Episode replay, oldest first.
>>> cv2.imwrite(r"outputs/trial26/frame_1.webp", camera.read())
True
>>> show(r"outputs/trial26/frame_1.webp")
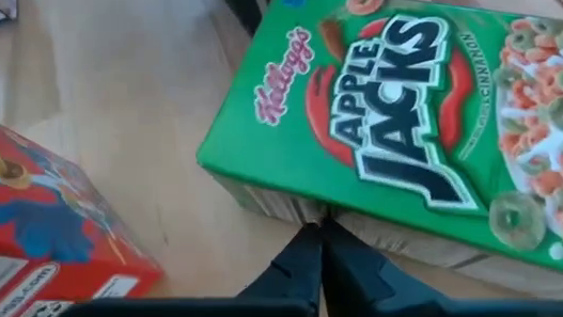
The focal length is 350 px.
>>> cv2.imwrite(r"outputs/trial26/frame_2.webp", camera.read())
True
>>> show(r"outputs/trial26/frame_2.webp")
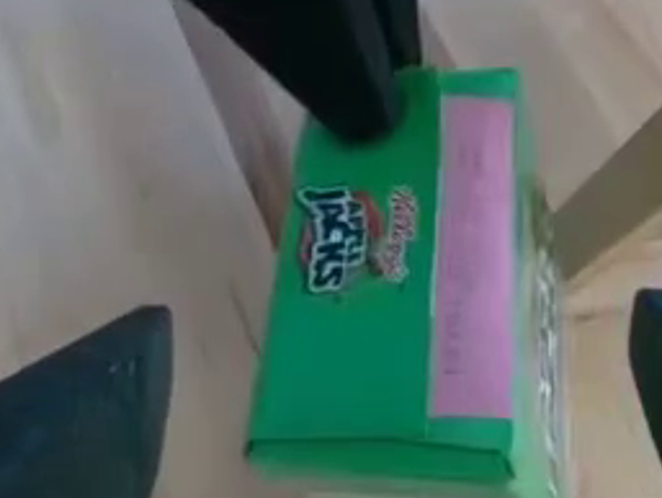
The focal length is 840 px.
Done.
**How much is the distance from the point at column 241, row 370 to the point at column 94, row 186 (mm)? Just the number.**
73

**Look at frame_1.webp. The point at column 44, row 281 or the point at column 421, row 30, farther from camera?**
point at column 421, row 30

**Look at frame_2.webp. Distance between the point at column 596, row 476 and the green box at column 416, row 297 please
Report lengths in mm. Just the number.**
153

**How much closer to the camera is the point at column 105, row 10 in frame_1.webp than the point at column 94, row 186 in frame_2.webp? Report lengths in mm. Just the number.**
65

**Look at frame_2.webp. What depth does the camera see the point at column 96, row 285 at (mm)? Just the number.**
247

